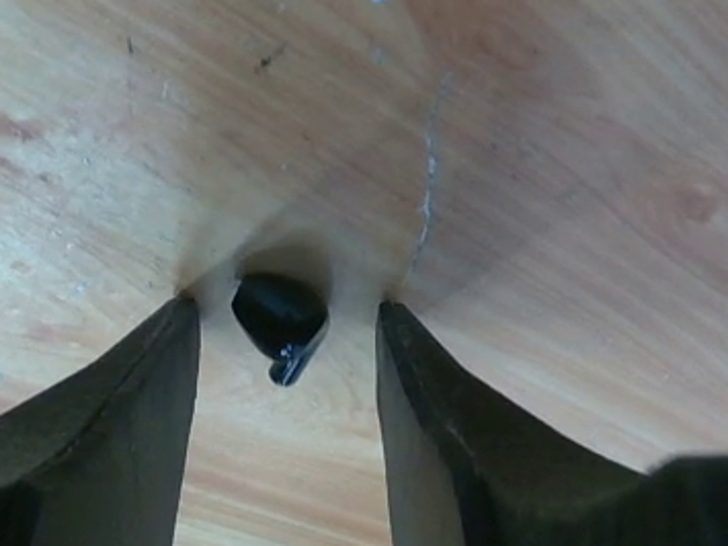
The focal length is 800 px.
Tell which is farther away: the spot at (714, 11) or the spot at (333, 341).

spot at (333, 341)

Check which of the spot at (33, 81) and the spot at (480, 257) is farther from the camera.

spot at (480, 257)

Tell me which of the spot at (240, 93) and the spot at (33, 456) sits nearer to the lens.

spot at (33, 456)

